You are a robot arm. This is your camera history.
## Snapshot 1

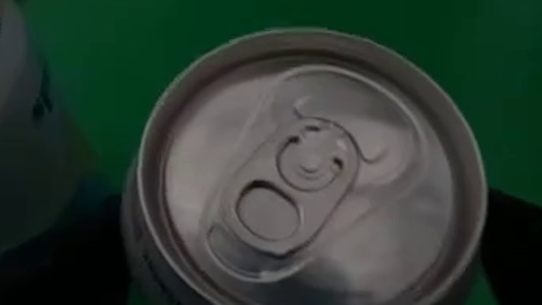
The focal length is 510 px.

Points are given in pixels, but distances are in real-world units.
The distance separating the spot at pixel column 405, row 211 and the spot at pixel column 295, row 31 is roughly 4.0cm.
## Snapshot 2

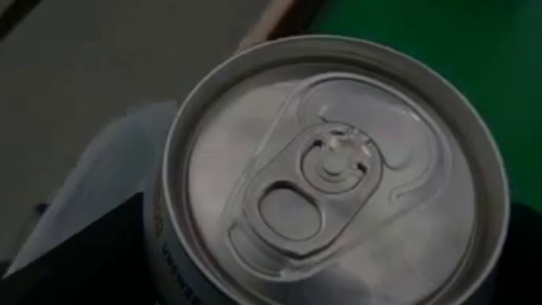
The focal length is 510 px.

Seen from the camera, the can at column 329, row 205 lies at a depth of 7.7cm.
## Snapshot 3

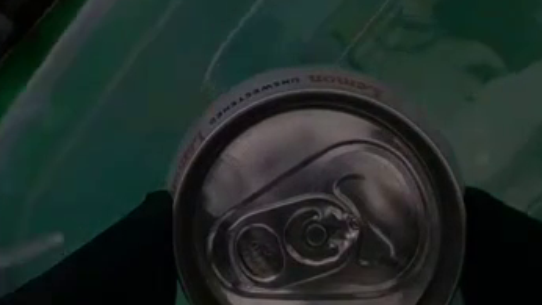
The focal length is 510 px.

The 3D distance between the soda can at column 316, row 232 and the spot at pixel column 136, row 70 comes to 17.6cm.
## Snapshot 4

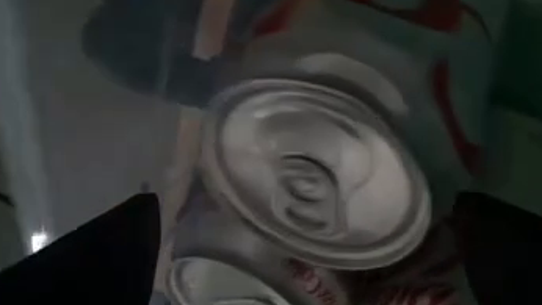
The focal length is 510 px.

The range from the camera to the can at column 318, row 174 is 11.7cm.
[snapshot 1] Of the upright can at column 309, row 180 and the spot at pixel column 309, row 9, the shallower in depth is the upright can at column 309, row 180.
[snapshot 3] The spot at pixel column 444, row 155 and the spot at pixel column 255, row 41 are 15.9cm apart.
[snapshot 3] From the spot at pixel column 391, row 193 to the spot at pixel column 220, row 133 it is 3.4cm.
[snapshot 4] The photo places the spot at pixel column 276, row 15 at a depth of 12.2cm.
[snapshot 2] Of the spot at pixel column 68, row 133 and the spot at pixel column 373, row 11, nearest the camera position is the spot at pixel column 373, row 11.
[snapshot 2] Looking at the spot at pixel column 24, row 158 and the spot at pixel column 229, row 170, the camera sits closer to the spot at pixel column 229, row 170.
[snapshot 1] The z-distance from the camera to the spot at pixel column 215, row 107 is 9.3cm.
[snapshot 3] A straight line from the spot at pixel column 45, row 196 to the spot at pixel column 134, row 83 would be 7.3cm long.
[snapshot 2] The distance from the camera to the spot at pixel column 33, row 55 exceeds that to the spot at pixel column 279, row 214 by 137.5cm.
